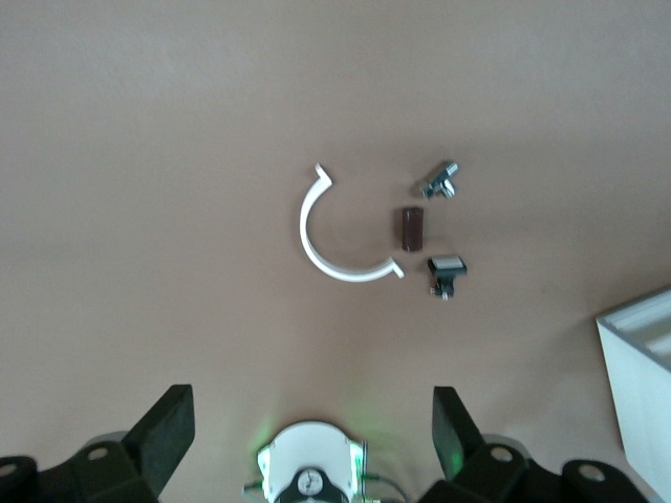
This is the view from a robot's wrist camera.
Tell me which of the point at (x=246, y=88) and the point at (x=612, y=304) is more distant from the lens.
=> the point at (x=612, y=304)
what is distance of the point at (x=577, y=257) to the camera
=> 634 mm
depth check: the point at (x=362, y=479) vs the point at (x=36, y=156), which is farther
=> the point at (x=362, y=479)
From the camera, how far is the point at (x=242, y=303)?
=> 621 mm
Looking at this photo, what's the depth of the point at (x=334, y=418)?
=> 715 mm
